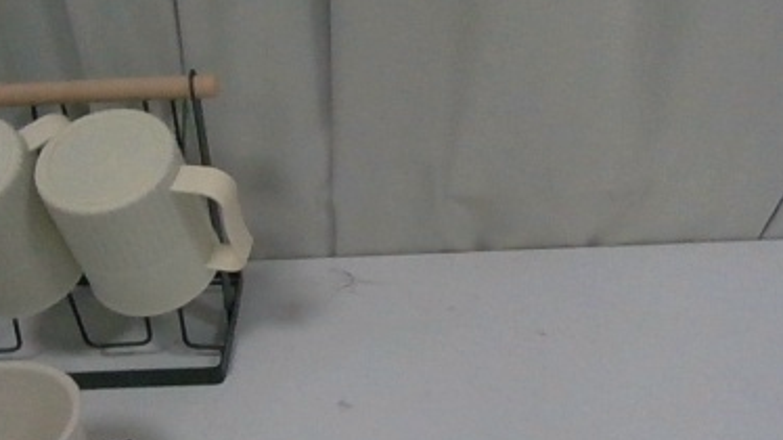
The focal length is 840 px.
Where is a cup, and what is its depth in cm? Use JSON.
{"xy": [126, 202], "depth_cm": 42.2}
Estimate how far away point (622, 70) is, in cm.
56.1
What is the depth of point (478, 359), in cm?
54.5
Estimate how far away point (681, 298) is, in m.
0.601
